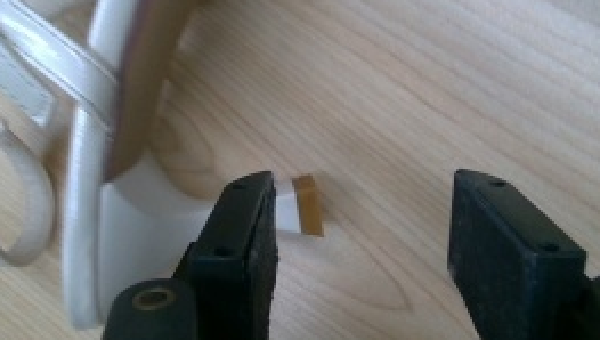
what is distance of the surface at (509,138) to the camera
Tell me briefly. The depth is 14.9 cm.
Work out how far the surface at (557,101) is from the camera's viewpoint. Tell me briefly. Looks like 14.7 cm.
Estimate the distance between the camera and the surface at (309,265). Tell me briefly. It's about 15.9 cm away.
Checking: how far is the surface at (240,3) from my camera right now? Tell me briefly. The surface at (240,3) sits about 16.1 cm away.
